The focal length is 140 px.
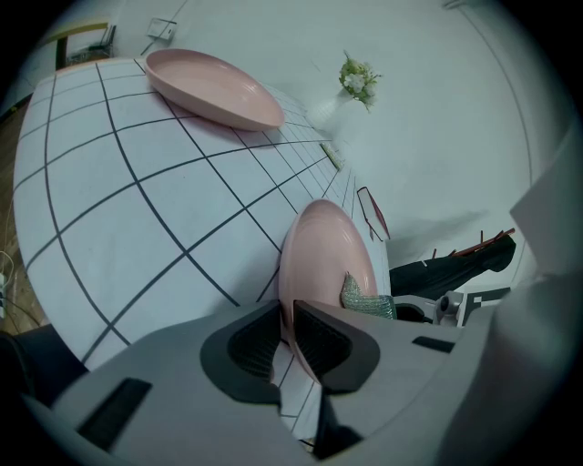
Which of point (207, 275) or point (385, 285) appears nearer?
point (207, 275)

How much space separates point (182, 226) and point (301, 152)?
28.2 cm

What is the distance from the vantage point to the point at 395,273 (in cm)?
72.3

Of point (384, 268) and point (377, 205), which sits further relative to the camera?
point (377, 205)

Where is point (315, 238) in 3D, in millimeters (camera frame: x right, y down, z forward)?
(37, 6, 177)

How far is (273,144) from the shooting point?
21.0cm

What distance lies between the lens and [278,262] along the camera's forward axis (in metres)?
0.135

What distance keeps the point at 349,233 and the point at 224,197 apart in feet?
0.690

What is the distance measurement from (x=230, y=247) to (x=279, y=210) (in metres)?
0.077

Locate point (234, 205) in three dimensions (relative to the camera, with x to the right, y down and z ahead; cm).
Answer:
(-4.8, -2.6, 12.0)

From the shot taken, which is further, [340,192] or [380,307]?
[340,192]

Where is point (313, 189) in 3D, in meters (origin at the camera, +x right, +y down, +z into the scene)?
(0.051, -0.084, 0.253)

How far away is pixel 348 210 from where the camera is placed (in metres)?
0.369

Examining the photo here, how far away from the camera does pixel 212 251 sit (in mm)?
94

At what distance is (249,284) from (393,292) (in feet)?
3.073

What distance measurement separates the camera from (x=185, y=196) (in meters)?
0.090

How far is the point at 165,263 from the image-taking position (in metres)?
0.069

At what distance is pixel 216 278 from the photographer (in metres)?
0.089

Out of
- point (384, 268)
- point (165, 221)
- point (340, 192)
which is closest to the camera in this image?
point (165, 221)

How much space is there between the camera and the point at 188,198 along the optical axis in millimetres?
91

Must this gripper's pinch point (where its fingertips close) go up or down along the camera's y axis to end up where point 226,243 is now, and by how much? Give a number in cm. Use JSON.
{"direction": "up", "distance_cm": 4.6}

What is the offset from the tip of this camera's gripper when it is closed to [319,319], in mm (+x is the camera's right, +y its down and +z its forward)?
(12, -1, -35)

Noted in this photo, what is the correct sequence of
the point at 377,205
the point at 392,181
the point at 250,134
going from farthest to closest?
the point at 377,205, the point at 392,181, the point at 250,134

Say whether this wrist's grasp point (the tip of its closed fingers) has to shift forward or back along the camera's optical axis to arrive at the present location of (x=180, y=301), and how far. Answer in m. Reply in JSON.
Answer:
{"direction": "back", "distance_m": 0.042}

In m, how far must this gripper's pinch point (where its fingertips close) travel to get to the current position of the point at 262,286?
0.030

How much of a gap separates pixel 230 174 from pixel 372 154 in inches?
34.04

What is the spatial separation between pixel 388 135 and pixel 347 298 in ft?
2.893
